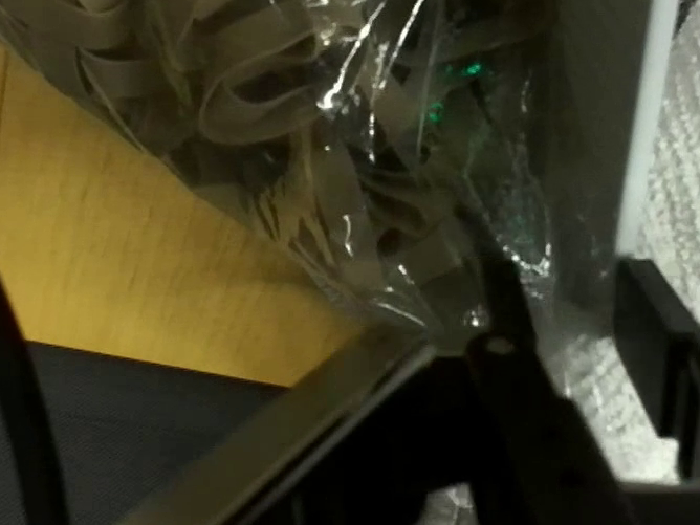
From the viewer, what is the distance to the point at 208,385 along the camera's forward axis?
437 millimetres

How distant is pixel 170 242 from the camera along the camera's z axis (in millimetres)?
374

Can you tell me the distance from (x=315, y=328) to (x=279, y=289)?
0.111ft

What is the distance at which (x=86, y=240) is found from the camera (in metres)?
0.373

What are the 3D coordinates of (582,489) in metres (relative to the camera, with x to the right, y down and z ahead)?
(0.026, 0.026, 0.085)

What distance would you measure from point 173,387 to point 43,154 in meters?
0.150

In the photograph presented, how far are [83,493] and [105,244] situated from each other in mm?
147

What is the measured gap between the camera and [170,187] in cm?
35.2

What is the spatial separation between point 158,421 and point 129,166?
159mm

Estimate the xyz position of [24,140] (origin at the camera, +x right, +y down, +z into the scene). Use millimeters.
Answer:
(-133, -51, 336)

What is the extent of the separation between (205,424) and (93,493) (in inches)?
2.58

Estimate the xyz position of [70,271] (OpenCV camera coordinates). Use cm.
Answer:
(-13.1, 0.4, 38.5)

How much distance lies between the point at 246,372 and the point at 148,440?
65 millimetres

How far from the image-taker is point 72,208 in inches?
14.17

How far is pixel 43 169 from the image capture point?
34.6 cm

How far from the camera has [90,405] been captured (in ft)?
1.414

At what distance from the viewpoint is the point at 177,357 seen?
0.425 meters

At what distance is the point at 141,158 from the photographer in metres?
0.343
